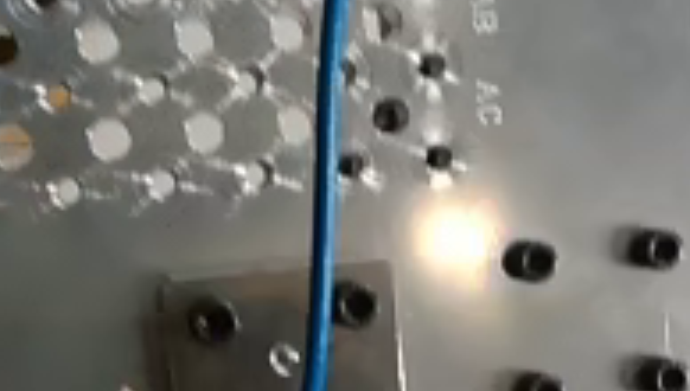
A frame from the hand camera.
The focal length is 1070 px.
Operator: how far away is the small bolted plate at (279,339) from pixel (574,289)
Answer in m. Number only.
Robot: 0.069
Operator: What depth does the camera see the small bolted plate at (279,339) at? Answer in m. Number only.
Robot: 0.225
Operator: Tell me the distance from the viewpoint to pixel (510,126). Answer in m. Number only.
Robot: 0.241
Operator: Estimate the camera's range to pixel (649,364). Answer in m. Number only.
Robot: 0.246
Operator: Estimate how far from the lens pixel (133,23) is. Answer in m. Number only.
Robot: 0.225
Operator: Range to pixel (204,111)? Answer in m. Number only.
Robot: 0.228
